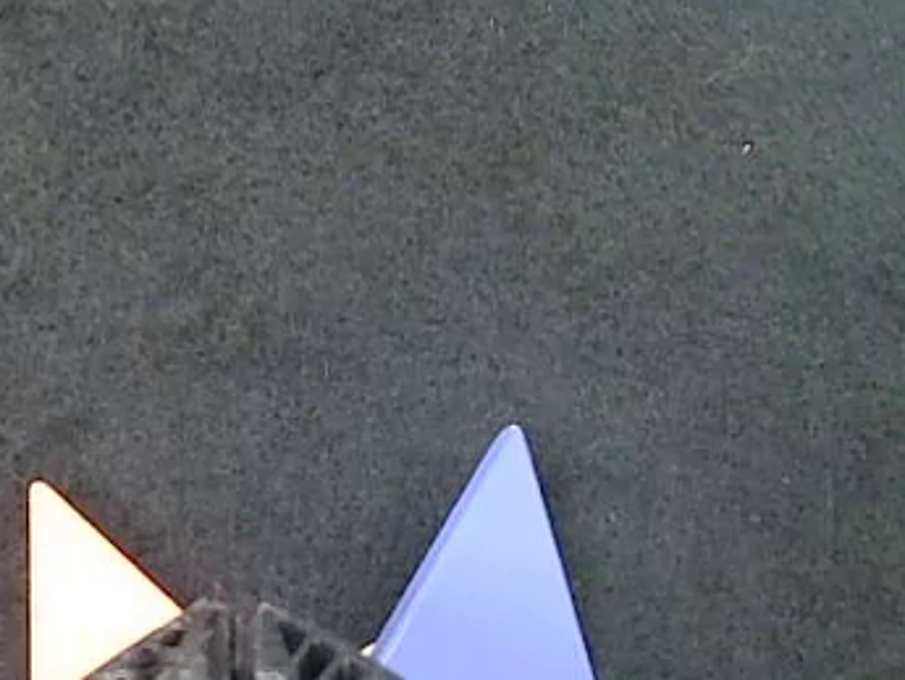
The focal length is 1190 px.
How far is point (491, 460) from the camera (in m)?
0.167
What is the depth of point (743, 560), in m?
0.186
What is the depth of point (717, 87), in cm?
20.8
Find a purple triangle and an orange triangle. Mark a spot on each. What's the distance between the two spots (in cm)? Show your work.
Purple triangle: at (483, 631), depth ≈ 15.9 cm
Orange triangle: at (98, 605), depth ≈ 16.3 cm
Offset across the image ≈ 5.2 cm
Depth offset = 16.3 − 15.9 = 0.4 cm
Straight-line distance = √(offset across the image² + depth offset²) = √(5.2² + 0.4²) = 5.2 cm
